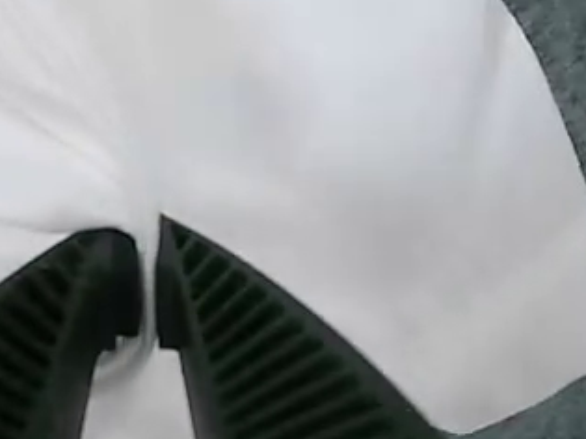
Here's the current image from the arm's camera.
Distance of the spot at pixel [209, 356] from the lens? Use inches. 4.2
What's the straight distance from the spot at pixel [209, 356] over to the spot at pixel [493, 402]? Use inches. 4.5
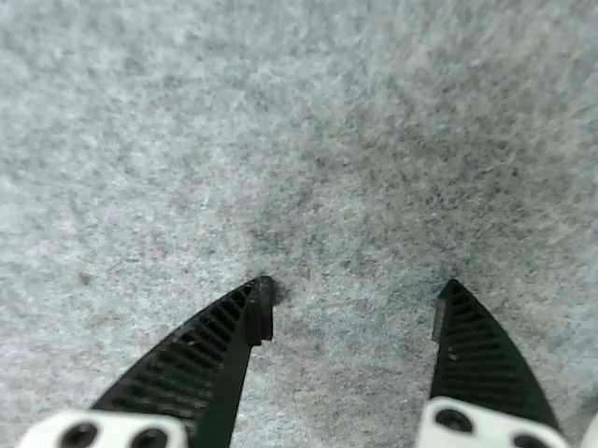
Distance of the spot at pixel [500, 333] from the lens? Use inches. 3.8
What's the straight distance from the spot at pixel [52, 139] over to the spot at pixel [33, 187]? Use inches. 0.6
